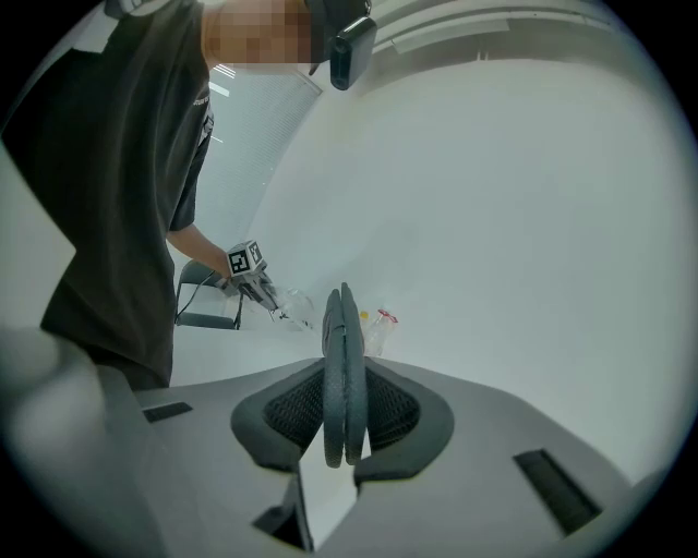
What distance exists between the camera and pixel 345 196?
72.6 cm

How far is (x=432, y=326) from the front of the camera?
17.00 inches

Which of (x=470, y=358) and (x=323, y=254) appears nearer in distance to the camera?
(x=470, y=358)

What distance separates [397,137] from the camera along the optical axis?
0.636 meters

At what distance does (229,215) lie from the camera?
3.222ft

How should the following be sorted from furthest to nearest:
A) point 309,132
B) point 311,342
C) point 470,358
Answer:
point 309,132 > point 311,342 > point 470,358

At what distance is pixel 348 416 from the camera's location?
0.066m

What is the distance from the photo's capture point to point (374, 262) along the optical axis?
59.8 centimetres

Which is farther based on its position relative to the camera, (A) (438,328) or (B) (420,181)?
(B) (420,181)

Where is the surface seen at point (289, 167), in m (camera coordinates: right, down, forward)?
(-0.413, -0.772, 1.004)

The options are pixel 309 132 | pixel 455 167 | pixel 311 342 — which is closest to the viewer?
pixel 455 167

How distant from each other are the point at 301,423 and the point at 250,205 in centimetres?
133.7

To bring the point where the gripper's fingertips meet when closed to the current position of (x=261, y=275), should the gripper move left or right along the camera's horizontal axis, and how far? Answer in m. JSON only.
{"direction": "left", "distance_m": 0.241}

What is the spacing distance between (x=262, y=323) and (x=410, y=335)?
2.833 feet

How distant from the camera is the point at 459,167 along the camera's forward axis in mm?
442

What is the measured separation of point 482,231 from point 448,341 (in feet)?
1.058

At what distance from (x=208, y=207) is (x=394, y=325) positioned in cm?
131.7

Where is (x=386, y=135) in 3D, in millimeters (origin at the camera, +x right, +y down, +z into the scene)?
(194, -713, 673)

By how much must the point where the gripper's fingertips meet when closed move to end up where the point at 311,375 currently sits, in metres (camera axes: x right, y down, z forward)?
(-0.013, 0.000, -0.027)

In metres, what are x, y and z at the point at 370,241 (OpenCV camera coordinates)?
(0.085, -0.136, 0.625)

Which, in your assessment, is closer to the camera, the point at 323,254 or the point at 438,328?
the point at 438,328

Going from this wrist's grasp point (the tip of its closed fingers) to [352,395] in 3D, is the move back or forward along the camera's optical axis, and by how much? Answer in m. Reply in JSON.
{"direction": "back", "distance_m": 0.034}

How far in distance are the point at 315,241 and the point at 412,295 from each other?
51.4 cm

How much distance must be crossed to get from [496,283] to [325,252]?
639 mm

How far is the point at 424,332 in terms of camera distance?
44.2 cm

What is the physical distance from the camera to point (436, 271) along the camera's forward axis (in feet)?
1.485

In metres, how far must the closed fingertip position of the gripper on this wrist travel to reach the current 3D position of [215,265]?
0.431
